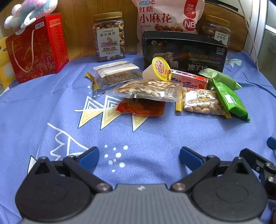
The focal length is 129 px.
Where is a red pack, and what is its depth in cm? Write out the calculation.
Position in the image: (140, 107)
Edge pixels: (118, 104), (164, 110)
Span in pixels = sqrt((164 - 118)^2 + (110 - 104)^2) = 46 px
Actual span ≈ 7.1 cm
Distance from the camera = focal length * actual span / span in pixels = 129 * 7.1 / 46 = 19.9 cm
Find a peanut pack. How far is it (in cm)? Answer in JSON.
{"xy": [201, 102], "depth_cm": 18.6}
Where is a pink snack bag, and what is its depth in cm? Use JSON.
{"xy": [165, 15], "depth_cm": 27.8}
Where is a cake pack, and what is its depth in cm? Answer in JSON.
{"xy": [113, 74], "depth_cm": 22.5}
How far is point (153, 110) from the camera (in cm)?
18.7
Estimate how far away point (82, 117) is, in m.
0.18
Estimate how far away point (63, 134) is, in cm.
15.8
